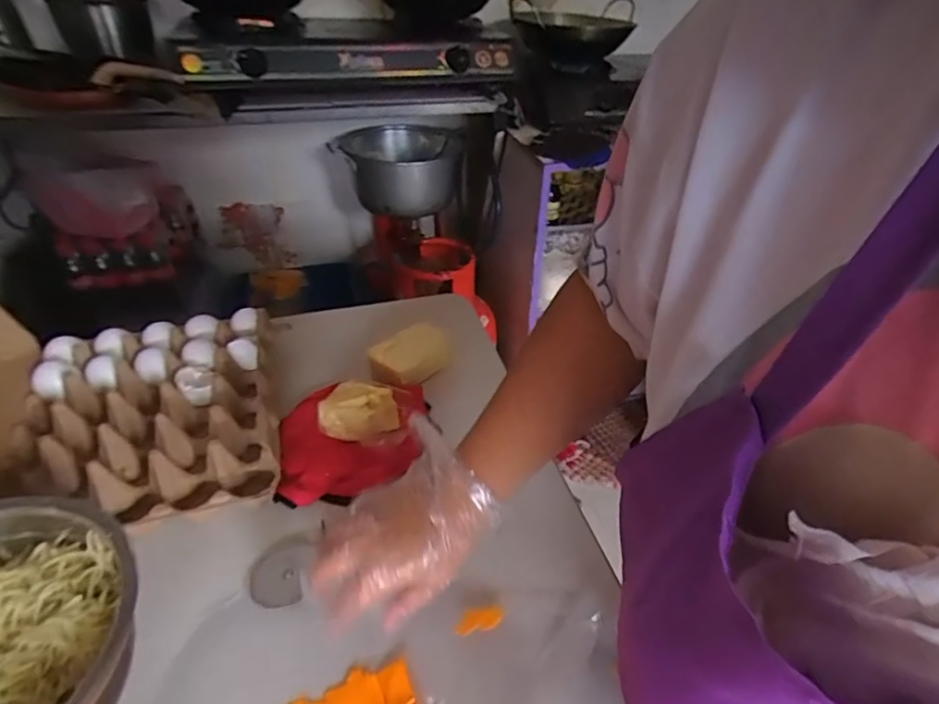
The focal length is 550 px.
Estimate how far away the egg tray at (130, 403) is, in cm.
56.3
